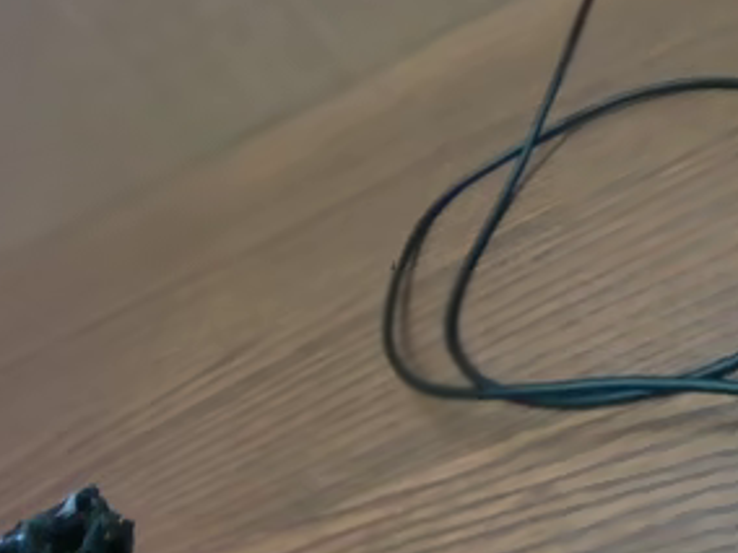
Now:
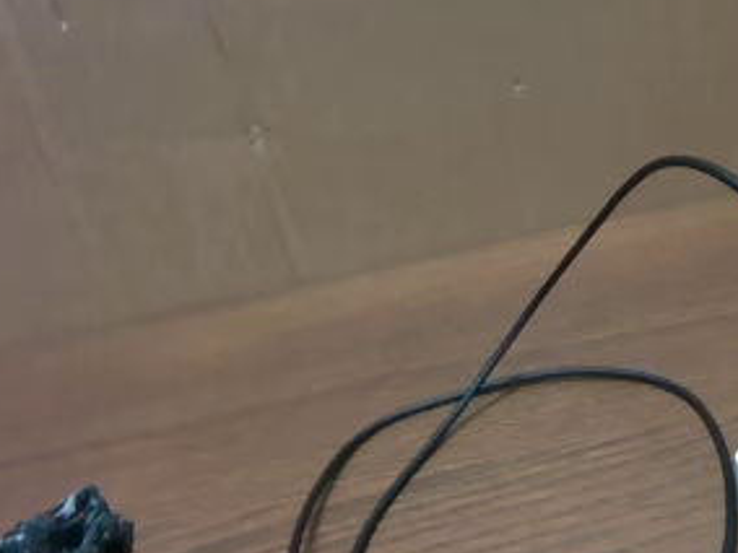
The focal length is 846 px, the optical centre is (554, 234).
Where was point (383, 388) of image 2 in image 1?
[445, 160]
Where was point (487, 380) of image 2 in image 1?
[543, 127]
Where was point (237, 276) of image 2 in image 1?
[280, 89]
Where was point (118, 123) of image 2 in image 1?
out of view
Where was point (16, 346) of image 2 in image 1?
[101, 208]
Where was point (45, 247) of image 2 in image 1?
[89, 106]
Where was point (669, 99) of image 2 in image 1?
out of view
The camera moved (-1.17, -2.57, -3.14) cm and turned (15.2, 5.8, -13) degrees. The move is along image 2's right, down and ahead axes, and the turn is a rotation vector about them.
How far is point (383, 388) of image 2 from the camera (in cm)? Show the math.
In image 1: (445, 160)
Lens distortion: small
Corrected for the turn = (445, 160) rotated by (-15.2, -5.8, 13) degrees = (350, 352)
Parallax in y = 352 - 388 = -36 px
Pixels from centre = 352 - 234 = 118 px
Depth = (focal length * move down - pixels from centre * move ahead) / parallax = (846 * (-2.57) - 118 * (-3.14)) / (-36) = (-2174.22 - (-370.52)) / (-36) = -1803.7 / (-36) = 50.1 cm
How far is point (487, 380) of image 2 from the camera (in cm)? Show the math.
In image 1: (543, 127)
Lens distortion: small
Corrected for the turn = (543, 127) rotated by (-15.2, -5.8, 13) degrees = (456, 341)
Parallax in y = 341 - 380 = -39 px
Pixels from centre = 341 - 234 = 107 px
Depth = (focal length * move down - pixels from centre * move ahead) / parallax = (846 * (-2.57) - 107 * (-3.14)) / (-39) = (-2174.22 - (-335.98)) / (-39) = -1838.24 / (-39) = 47.1 cm
